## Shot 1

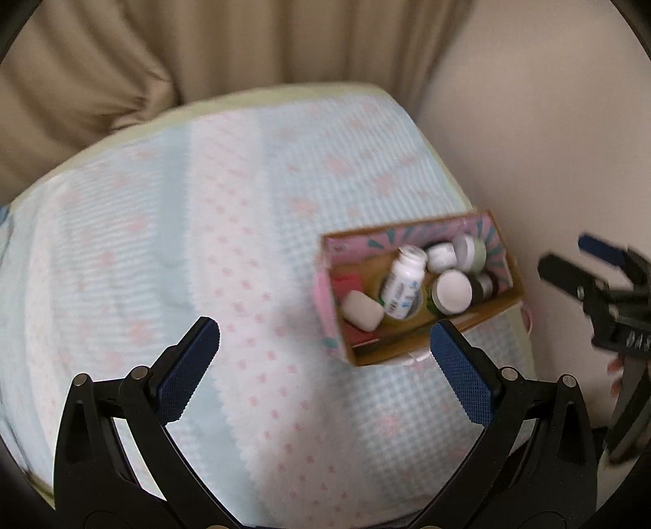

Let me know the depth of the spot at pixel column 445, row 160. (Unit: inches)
about 28.5 inches
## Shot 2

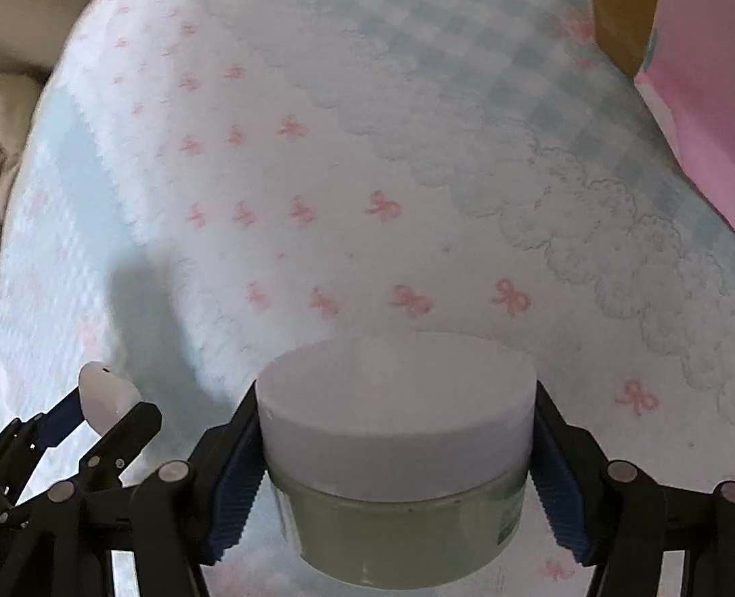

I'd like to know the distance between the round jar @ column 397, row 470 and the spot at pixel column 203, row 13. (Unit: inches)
about 11.0 inches
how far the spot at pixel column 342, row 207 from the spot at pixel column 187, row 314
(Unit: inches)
about 4.5 inches
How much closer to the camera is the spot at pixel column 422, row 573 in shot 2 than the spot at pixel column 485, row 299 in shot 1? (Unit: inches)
11.2 inches
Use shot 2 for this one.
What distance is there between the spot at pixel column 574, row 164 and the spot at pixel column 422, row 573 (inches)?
about 5.2 inches
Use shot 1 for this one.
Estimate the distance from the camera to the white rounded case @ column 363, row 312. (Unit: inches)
about 12.5 inches
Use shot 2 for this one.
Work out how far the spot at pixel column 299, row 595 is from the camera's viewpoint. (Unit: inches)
about 7.8 inches
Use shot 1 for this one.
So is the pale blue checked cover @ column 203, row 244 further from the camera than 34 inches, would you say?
no
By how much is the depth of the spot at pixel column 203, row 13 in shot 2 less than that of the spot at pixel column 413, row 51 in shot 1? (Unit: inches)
14.2 inches
